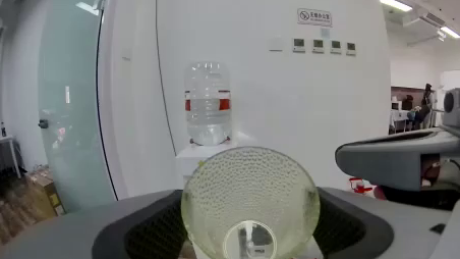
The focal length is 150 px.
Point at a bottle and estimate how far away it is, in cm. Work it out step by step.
Location: (206, 79)
Endpoints: (208, 61), (208, 145)
Size in pixels = 145 - 61 = 84 px
True size ~ 44.4 cm
Depth = focal length * true size / size in pixels = 150 * 44.4 / 84 = 79.3 cm
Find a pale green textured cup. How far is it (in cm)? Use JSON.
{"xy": [249, 204], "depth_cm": 10.3}
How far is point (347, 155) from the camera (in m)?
0.12
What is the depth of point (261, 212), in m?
0.10
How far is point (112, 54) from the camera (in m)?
0.75
